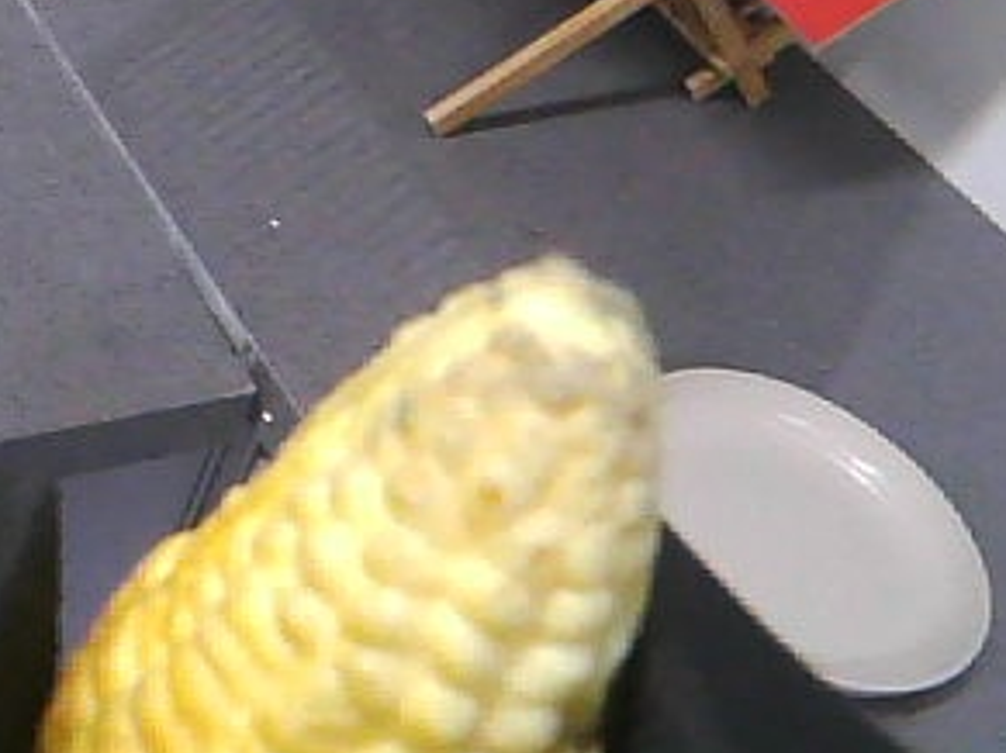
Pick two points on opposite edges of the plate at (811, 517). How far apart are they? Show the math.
Actual size ≈ 19.9 cm
Opposite edges: (667, 373), (967, 673)
Size in pixels = √((967 − 667)² + (673 − 373)²) = 424 px
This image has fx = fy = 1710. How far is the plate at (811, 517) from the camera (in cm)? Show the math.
Depth = focal length × actual size / size in pixels = 1710 × 19.9 / 424 = 80.3 cm
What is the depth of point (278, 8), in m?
1.12
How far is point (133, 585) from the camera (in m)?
0.11
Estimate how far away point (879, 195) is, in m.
1.17
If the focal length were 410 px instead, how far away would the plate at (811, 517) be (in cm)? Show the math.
Depth = focal length × actual size / size in pixels = 410 × 19.9 / 424 = 19.2 cm
